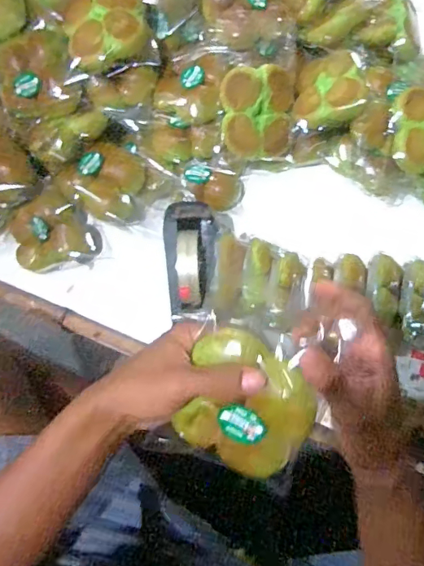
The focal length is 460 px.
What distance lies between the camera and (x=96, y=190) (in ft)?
2.241

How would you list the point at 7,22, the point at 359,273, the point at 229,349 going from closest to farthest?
the point at 229,349
the point at 359,273
the point at 7,22

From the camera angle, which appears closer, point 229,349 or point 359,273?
point 229,349

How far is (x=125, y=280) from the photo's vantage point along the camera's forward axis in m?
0.738

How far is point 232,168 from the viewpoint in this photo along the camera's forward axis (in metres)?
0.683

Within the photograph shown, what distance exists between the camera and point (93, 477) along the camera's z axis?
1.292ft

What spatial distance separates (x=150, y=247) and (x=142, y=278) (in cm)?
5.2

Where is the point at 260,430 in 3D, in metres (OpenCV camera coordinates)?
(0.039, 0.114, 0.360)

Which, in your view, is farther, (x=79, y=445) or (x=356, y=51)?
(x=356, y=51)

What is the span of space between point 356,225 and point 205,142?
0.894 ft

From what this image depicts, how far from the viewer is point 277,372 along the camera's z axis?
355 mm

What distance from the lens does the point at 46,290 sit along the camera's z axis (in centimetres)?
70.8

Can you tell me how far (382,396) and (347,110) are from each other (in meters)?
0.417

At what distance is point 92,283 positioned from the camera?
72.4 cm

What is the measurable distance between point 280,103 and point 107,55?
0.240 metres

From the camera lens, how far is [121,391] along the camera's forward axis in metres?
0.365

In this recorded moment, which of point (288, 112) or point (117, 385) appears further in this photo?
point (288, 112)

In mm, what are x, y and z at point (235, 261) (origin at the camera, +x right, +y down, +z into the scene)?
(32, -28, 594)

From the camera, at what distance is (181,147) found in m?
0.679

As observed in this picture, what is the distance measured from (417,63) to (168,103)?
378mm

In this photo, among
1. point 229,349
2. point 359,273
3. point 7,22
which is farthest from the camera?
point 7,22

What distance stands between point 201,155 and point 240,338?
1.293 feet

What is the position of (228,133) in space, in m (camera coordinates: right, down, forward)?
(0.024, -0.211, 0.637)
